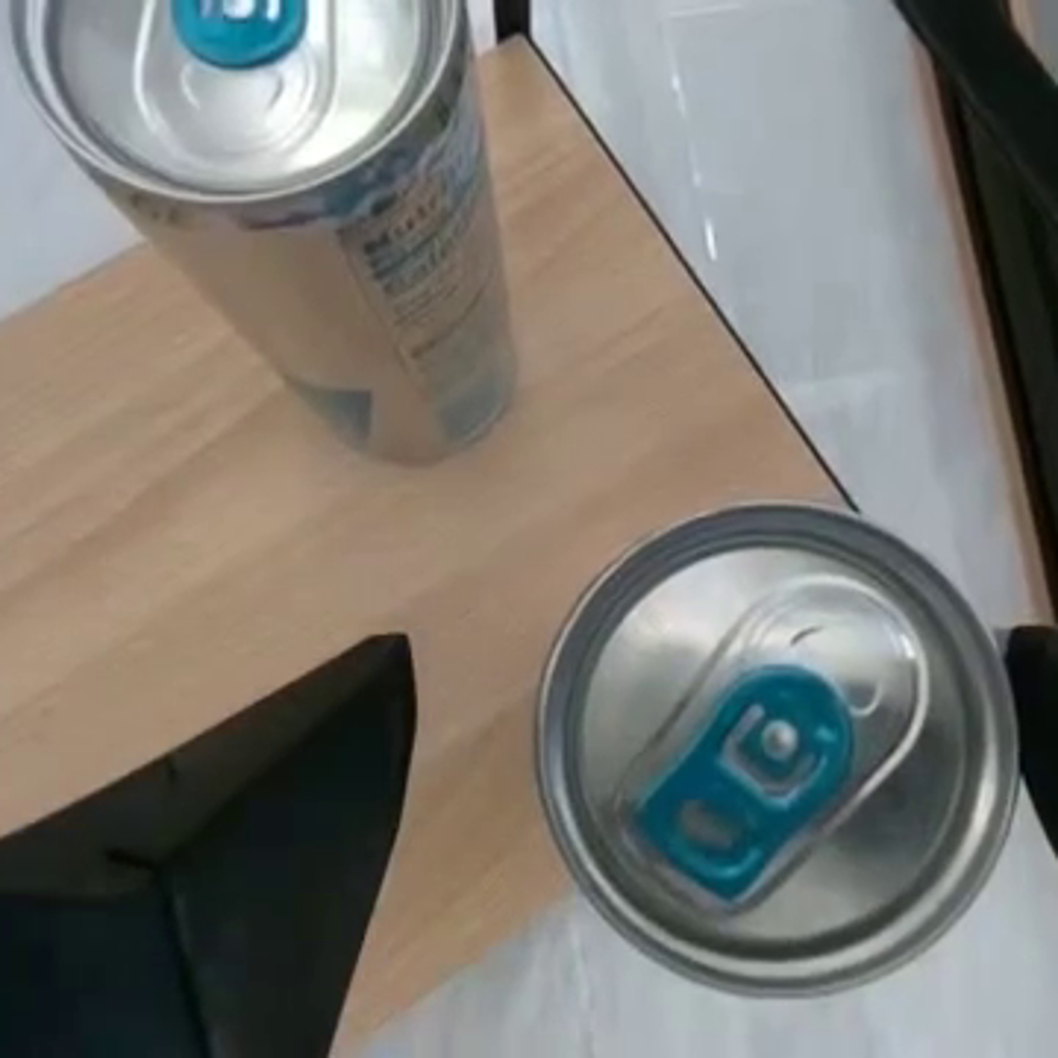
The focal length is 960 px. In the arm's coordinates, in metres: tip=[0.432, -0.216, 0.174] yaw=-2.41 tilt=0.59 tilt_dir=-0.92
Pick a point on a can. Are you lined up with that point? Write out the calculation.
Can: pixel (777, 709)
Spot straight below the gripper: (708, 688)
Offset right in the image ≈ 0.006 m
Offset up in the image ≈ -0.003 m
Image right, in the arm's axes = (cos(yaw), sin(yaw)) = (cos(-2.41), sin(-2.41)) = (-0.744, -0.668)
Image up, in the arm's axes = (-sin(yaw), cos(yaw)) = (0.668, -0.744)
Move = offset right × image right + offset up × image up = 0.006 × (-0.744, -0.668) + (-0.003) × (0.668, -0.744) = (-0.006, -0.002) m
Target = tip + move = (0.432, -0.216) + (-0.006, -0.002) = (0.426, -0.218) m
Length of the move = √((-0.006)² + (-0.002)²) = 0.006 m
Lined up (within 0.02 m)? 0.006 < 0.02, so yes
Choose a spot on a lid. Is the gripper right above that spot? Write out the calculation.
Lid: pixel (216, 98)
Spot straight below the gripper: (708, 688)
Offset right in the image ≈ -0.059 m
Offset up in the image ≈ 0.068 m
Image right, in the arm's axes = (cos(yaw), sin(yaw)) = (cos(-2.41), sin(-2.41)) = (-0.744, -0.668)
Image up, in the arm's axes = (-sin(yaw), cos(yaw)) = (0.668, -0.744)
Move = offset right × image right + offset up × image up = -0.059 × (-0.744, -0.668) + 0.068 × (0.668, -0.744) = (0.089, -0.011) m
Target = tip + move = (0.432, -0.216) + (0.089, -0.011) = (0.521, -0.227) m
Length of the move = √(0.089² + (-0.011)²) = 0.090 m
Lined up (within 0.02 m)? 0.090 ≥ 0.02, so no
